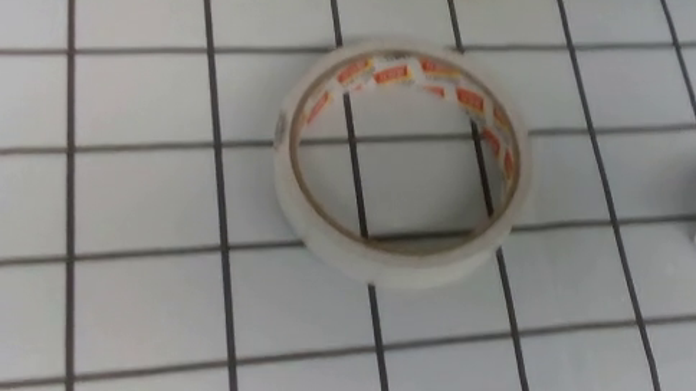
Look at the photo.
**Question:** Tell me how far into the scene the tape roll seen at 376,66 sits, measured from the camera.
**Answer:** Approximately 0.351 m.

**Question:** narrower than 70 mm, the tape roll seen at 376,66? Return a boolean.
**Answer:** False

